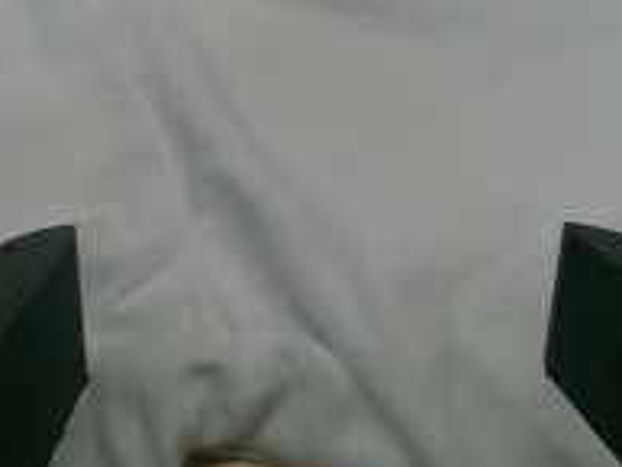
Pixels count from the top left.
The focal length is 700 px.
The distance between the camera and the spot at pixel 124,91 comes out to 139mm.
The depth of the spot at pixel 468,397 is 118mm.
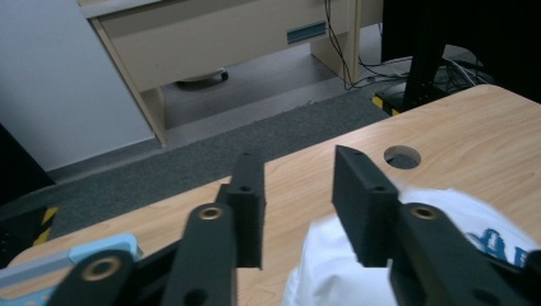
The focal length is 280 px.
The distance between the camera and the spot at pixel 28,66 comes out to 1013mm.
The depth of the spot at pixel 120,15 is 1039mm.
